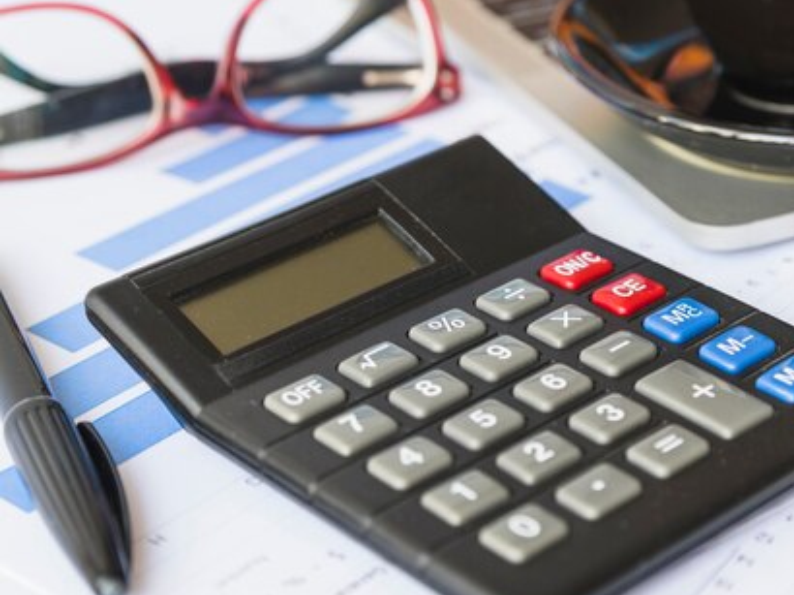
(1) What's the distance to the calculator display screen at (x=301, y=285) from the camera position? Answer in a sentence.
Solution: It's roughly 43.6 cm from the lens.
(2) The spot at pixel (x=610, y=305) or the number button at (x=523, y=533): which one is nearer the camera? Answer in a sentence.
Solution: It looks like the number button at (x=523, y=533) is nearer.
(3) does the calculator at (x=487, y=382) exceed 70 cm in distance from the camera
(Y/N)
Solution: N
